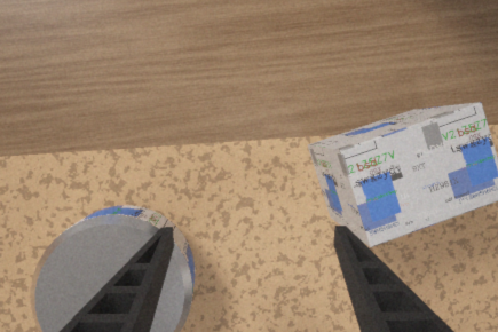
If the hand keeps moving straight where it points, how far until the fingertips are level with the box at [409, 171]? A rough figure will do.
Approx. 3 cm.
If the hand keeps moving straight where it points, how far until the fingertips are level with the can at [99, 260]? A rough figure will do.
Approx. 3 cm.
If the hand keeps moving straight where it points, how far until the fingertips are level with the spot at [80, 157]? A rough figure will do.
Approx. 8 cm.
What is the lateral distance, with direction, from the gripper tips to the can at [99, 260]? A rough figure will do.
About 8 cm to the left.
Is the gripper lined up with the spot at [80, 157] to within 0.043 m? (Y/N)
N
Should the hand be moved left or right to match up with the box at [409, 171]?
That's right.
